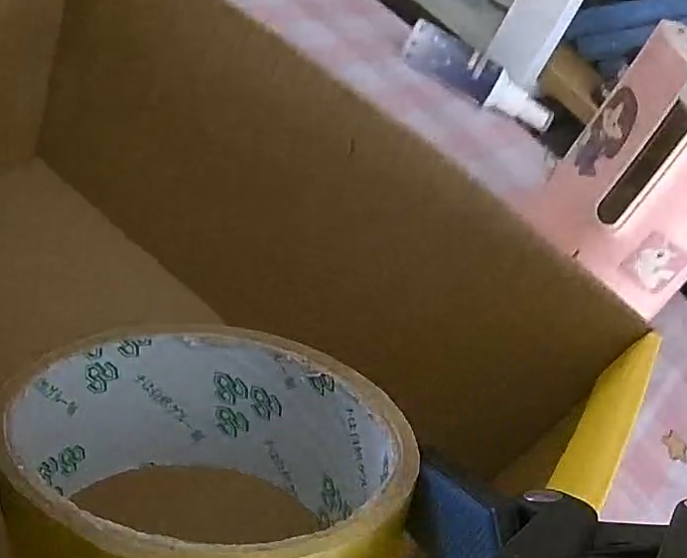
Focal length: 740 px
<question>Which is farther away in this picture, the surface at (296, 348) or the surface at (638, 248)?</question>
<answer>The surface at (638, 248).</answer>
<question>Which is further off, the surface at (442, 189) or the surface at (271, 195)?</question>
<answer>The surface at (271, 195).</answer>
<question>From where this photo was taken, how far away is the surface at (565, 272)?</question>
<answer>Around 20.5 cm.</answer>
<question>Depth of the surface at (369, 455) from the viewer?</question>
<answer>Around 14.3 cm.</answer>
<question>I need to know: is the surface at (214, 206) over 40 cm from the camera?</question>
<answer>No.</answer>
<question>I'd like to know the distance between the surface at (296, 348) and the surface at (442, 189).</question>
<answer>Around 8.0 cm.</answer>
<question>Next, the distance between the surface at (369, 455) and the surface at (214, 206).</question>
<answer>Around 14.8 cm.</answer>
